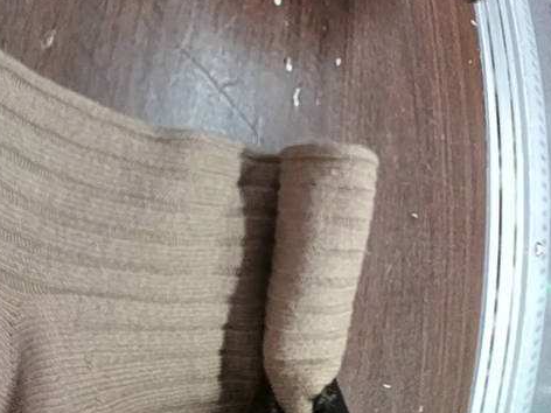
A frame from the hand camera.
From the camera, how far is pixel (99, 47)? Answer in metres. Roughly is fine.
0.07 metres.
From the camera, how far is pixel (383, 180)? Answer in metres. Roughly is fine.
0.13 metres.
From the camera, how far is pixel (506, 57)? Answer in metres. Roughly is fine.
0.22 metres.
From the camera, how far is pixel (172, 401)? Answer in metres. Roughly is fine.
0.08 metres.
